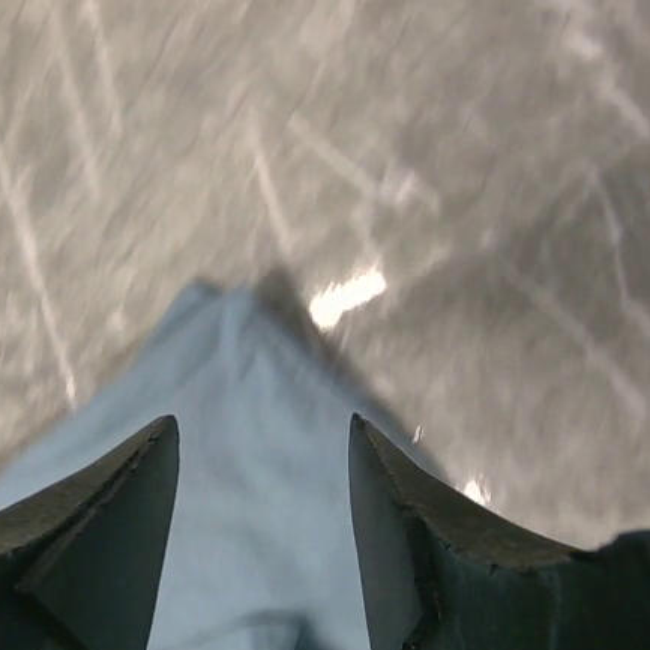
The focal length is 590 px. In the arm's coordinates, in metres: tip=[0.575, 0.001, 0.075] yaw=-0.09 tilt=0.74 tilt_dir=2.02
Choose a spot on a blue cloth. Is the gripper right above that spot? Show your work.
Blue cloth: pixel (258, 622)
Going straight down, the gripper lands at: (341, 372)
Gap right in the picture ~ -0.033 m
Gap up in the picture ~ -0.111 m
Picture right, in the arm's axes = (cos(yaw), sin(yaw)) = (cos(-0.09), sin(-0.09)) = (0.996, -0.090)
Picture up, in the arm's axes = (-sin(yaw), cos(yaw)) = (0.090, 0.996)
Move = gap right * picture right + gap up * picture up = -0.033 * (0.996, -0.090) + (-0.111) * (0.090, 0.996) = (-0.043, -0.108) m
Target = tip + move = (0.575, 0.001) + (-0.043, -0.108) = (0.532, -0.107) m
Length of the move = sqrt((-0.043)**2 + (-0.108)**2) = 0.116 m
Lined up (within 0.02 m)? 0.116 >= 0.02, so no
